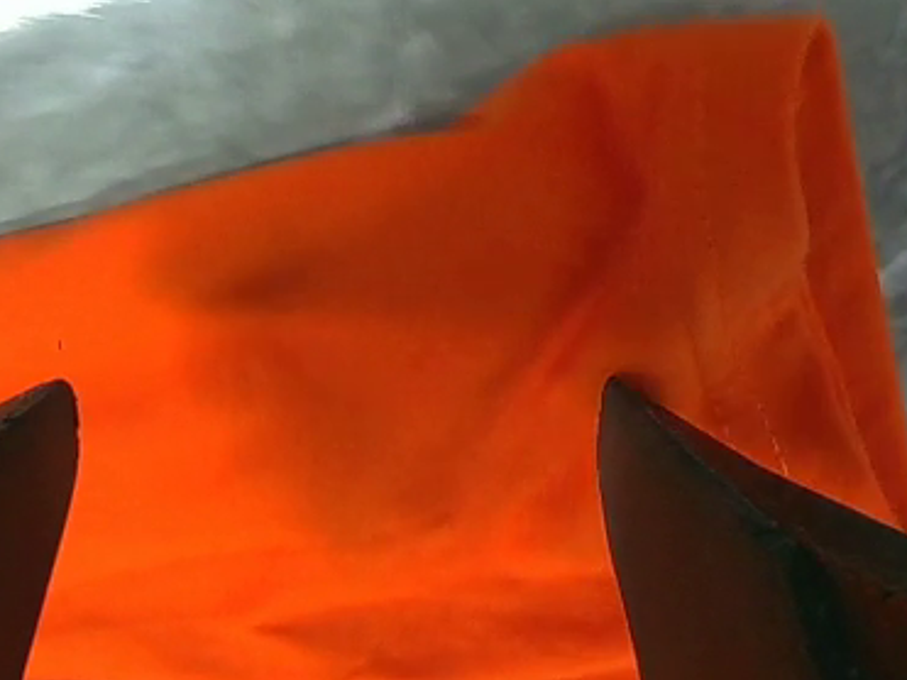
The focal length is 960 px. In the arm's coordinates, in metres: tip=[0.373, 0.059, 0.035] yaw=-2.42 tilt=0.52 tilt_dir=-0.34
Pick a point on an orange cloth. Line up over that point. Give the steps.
Orange cloth: pixel (333, 654)
Going straight down, the gripper lands at: (362, 358)
Error right in the picture ≈ -0.005 m
Error up in the picture ≈ -0.066 m
Picture right, in the arm's axes = (cos(yaw), sin(yaw)) = (cos(-2.42), sin(-2.42)) = (-0.751, -0.661)
Picture up, in the arm's axes = (-sin(yaw), cos(yaw)) = (0.661, -0.751)
Move = error right * picture right + error up * picture up = -0.005 * (-0.751, -0.661) + (-0.066) * (0.661, -0.751) = (-0.040, 0.053) m
Goal = tip + move = (0.373, 0.059) + (-0.040, 0.053) = (0.333, 0.112) m
Length of the move = sqrt((-0.040)^2 + 0.053^2) = 0.066 m
Lined up before moving (within 0.02 m)? 0.066 >= 0.02, so no
